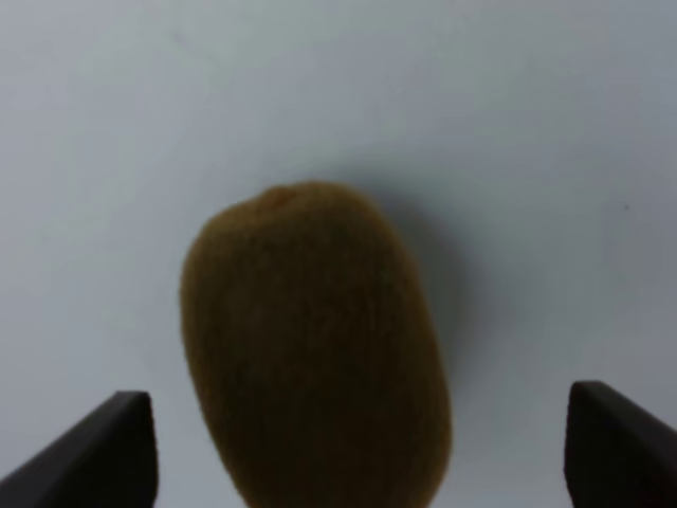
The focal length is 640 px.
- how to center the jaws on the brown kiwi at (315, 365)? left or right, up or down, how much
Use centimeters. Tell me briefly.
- 0.7 cm to the left and 0.6 cm up.
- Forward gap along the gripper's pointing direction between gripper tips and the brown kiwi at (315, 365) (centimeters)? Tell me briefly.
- About 0.8 cm, forward only.
